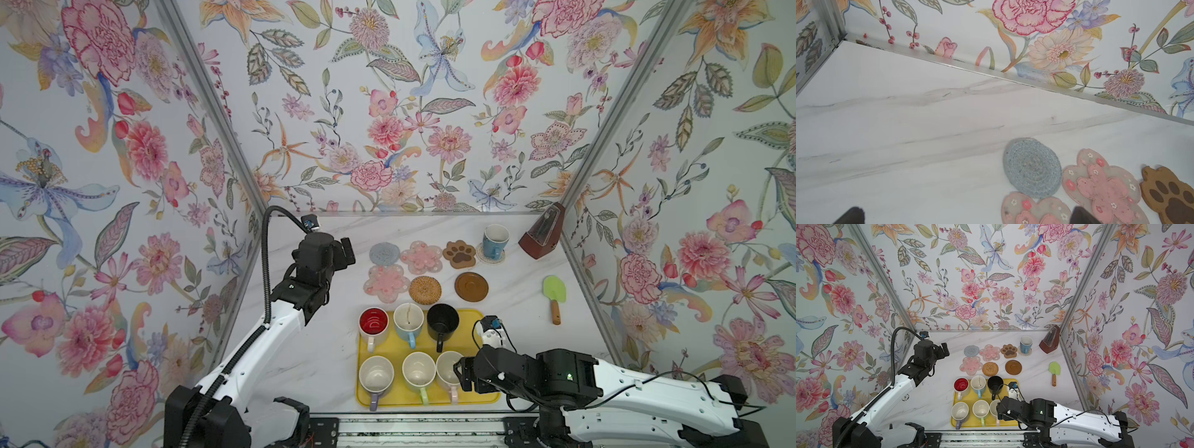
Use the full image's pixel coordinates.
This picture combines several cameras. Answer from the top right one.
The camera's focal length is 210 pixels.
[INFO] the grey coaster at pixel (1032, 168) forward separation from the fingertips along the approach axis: 22.9 cm
